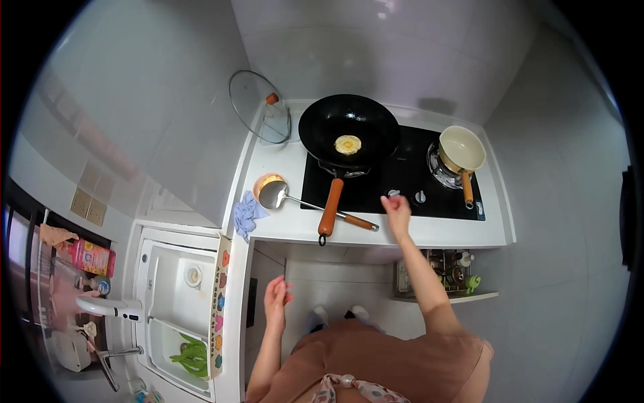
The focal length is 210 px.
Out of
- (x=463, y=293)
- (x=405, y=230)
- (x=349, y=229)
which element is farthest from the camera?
(x=463, y=293)

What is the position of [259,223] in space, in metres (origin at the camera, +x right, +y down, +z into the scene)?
(-0.202, 0.024, 0.654)

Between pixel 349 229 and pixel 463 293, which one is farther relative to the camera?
pixel 463 293

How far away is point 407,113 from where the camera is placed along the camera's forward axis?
0.729 m

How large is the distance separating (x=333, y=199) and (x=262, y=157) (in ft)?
1.340

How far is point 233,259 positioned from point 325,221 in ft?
1.162

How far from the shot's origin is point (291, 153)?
0.742 metres

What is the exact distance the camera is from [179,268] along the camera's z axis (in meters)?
0.792

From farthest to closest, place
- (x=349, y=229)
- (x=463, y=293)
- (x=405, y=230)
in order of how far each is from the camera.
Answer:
(x=463, y=293), (x=349, y=229), (x=405, y=230)

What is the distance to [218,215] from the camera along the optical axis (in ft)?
2.028

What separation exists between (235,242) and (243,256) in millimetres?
57

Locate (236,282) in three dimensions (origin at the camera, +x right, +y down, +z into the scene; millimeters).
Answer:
(-265, 205, 585)

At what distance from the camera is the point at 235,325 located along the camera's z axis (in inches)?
21.02

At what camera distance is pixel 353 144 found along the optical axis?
66.9 cm

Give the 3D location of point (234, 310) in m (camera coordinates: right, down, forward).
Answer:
(-0.269, 0.292, 0.552)

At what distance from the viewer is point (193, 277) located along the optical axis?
2.667 ft

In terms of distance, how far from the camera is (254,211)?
0.647m

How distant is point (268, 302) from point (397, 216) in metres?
0.385

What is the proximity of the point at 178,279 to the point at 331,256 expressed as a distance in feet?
2.937

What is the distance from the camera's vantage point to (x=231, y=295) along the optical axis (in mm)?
570

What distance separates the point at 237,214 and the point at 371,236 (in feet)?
1.425
